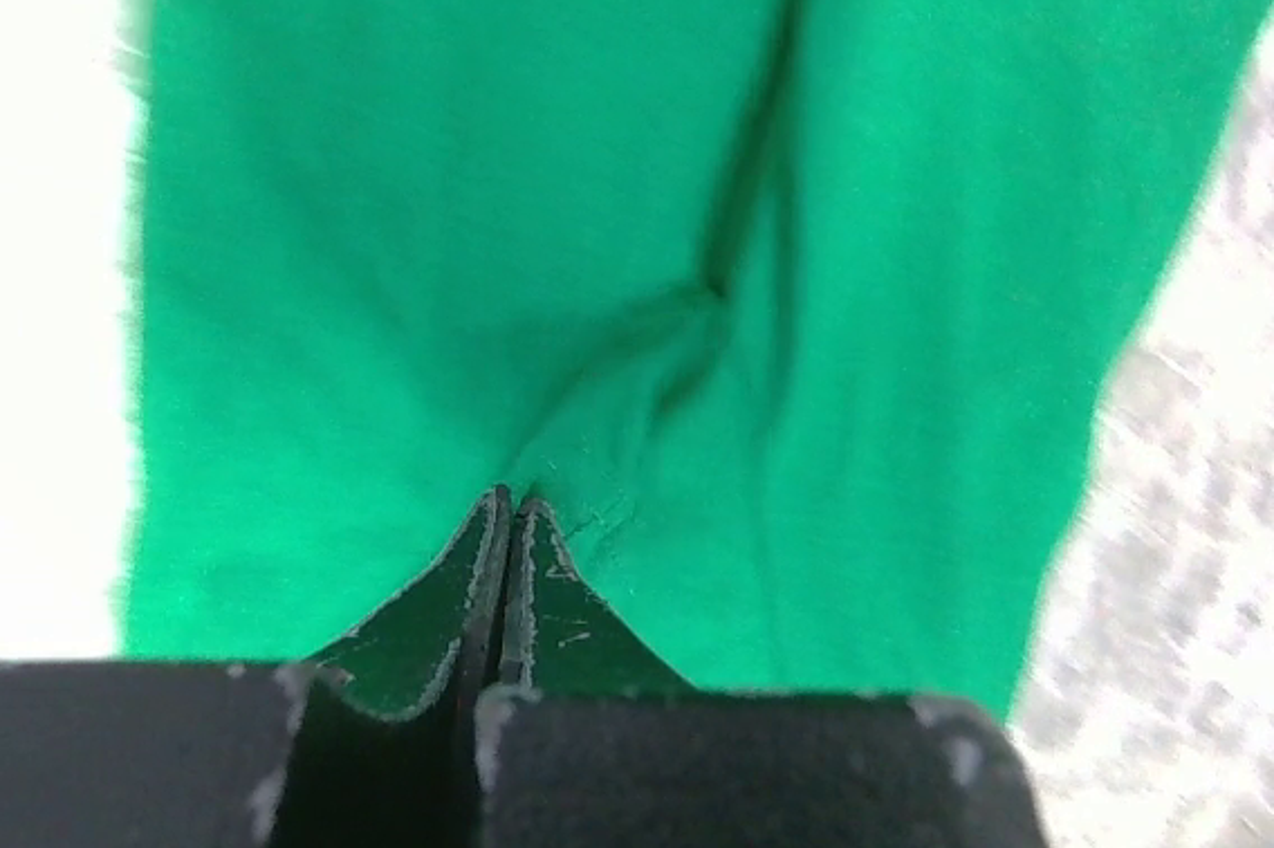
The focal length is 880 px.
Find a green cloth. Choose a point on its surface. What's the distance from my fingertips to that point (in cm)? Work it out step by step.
Where the fingertips would meet: at (518, 518), depth ~ 14.9 cm
Green cloth: at (718, 207), depth ~ 17.9 cm
Forward = object depth - fingertip depth = 17.9 - 14.9 = 3.0 cm
Right of the fingertips ~ 4.0 cm
Down from the fingertips ~ -6.0 cm
Straight-line distance = sqrt(forward**2 + right**2 + down**2) = sqrt(3.0**2 + 4.0**2 + (-6.0)**2) = 7.8 cm
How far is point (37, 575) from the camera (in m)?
0.208
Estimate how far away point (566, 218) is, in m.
0.178
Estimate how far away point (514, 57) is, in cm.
16.6
